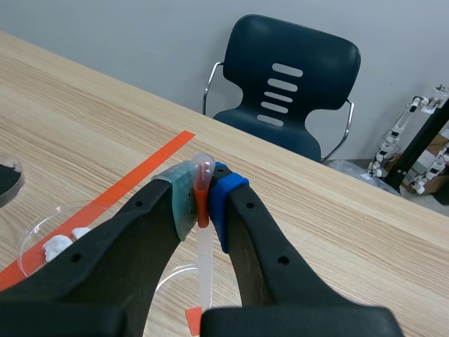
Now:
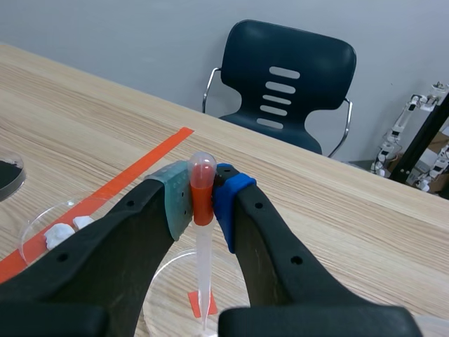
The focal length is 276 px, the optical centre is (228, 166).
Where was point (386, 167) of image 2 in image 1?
[384, 167]
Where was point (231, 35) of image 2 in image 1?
[235, 29]
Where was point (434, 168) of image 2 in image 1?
[431, 170]
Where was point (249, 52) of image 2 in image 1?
[252, 47]
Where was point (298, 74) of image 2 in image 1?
[301, 72]
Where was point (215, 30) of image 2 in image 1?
[218, 23]
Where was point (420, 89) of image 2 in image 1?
[422, 91]
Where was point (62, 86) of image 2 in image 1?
[62, 81]
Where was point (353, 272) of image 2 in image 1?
[348, 290]
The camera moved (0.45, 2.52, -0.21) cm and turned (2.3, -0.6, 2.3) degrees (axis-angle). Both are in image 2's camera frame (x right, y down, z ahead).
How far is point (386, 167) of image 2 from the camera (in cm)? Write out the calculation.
Match in image 1: (384, 167)
Lens distortion: small
Corrected for the turn = (384, 167) rotated by (-2.3, 0.6, -2.3) degrees = (388, 172)
Parallax in y = 172 - 167 = 5 px, too small to triangulate
Depth by eye ≈ 155.8 cm
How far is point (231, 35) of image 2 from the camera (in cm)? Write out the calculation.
Match in image 1: (235, 29)
Lens distortion: small
Corrected for the turn = (235, 29) rotated by (-2.3, 0.6, -2.3) degrees = (233, 42)
Parallax in y = 42 - 35 = 7 px, too small to triangulate
Depth by eye ≈ 91.0 cm
